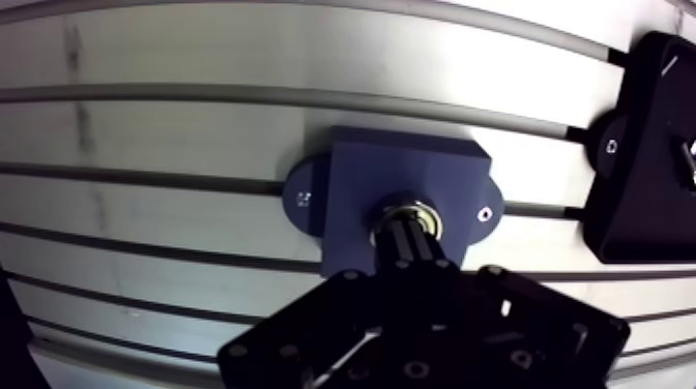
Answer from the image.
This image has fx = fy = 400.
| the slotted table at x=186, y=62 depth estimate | 18 centimeters |
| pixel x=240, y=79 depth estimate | 18 centimeters |
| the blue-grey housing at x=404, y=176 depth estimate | 18 centimeters |
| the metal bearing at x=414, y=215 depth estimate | 18 centimeters |
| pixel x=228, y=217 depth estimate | 22 centimeters |
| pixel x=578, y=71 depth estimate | 18 centimeters |
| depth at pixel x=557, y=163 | 20 centimeters |
